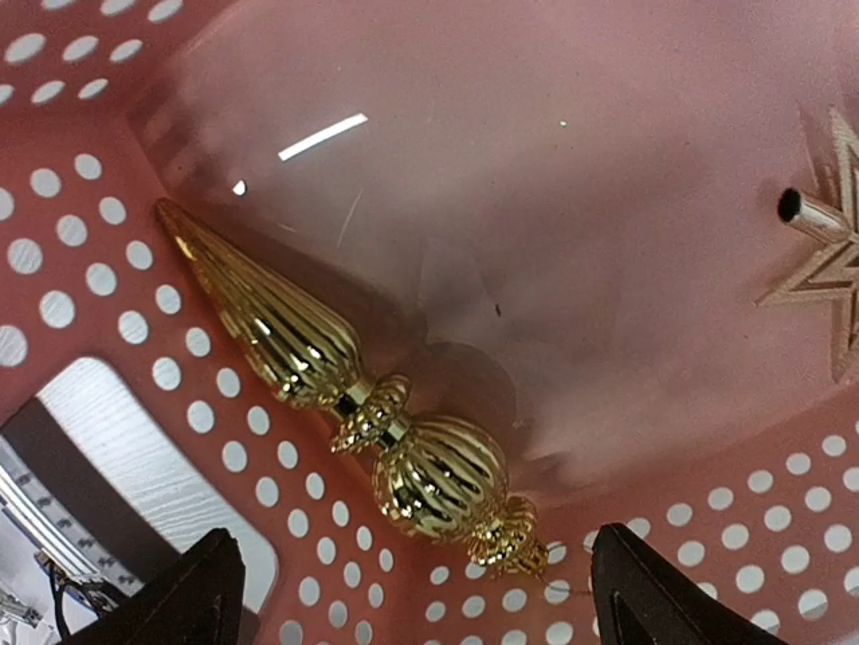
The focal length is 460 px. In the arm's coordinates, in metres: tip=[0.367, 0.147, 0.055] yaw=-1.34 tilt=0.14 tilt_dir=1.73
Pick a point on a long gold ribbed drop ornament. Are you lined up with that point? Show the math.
Long gold ribbed drop ornament: at (439, 470)
Going straight down, the gripper lands at: (430, 470)
Error right in the image ≈ 0.002 m
Error up in the image ≈ 0.000 m
Image right, in the arm's axes = (cos(yaw), sin(yaw)) = (cos(-1.34), sin(-1.34)) = (0.229, -0.973)
Image up, in the arm's axes = (-sin(yaw), cos(yaw)) = (0.973, 0.229)
Move = error right × image right + error up × image up = 0.002 × (0.229, -0.973) + 0.000 × (0.973, 0.229) = (0.000, -0.002) m
New position = tip + move = (0.367, 0.147) + (0.000, -0.002) = (0.367, 0.145) m
Length of the move = √(0.000² + (-0.002)²) = 0.002 m
Lined up (within 0.02 m)? 0.002 < 0.02, so yes
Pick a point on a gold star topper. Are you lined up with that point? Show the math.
Gold star topper: at (810, 285)
Going straight down, the gripper lands at: (430, 470)
Error right in the image ≈ 0.112 m
Error up in the image ≈ 0.052 m
Image right, in the arm's axes = (cos(yaw), sin(yaw)) = (cos(-1.34), sin(-1.34)) = (0.229, -0.973)
Image up, in the arm's axes = (-sin(yaw), cos(yaw)) = (0.973, 0.229)
Move = error right × image right + error up × image up = 0.112 × (0.229, -0.973) + 0.052 × (0.973, 0.229) = (0.076, -0.097) m
New position = tip + move = (0.367, 0.147) + (0.076, -0.097) = (0.443, 0.050) m
Length of the move = √(0.076² + (-0.097)²) = 0.123 m
Lined up (within 0.02 m)? 0.123 ≥ 0.02, so no
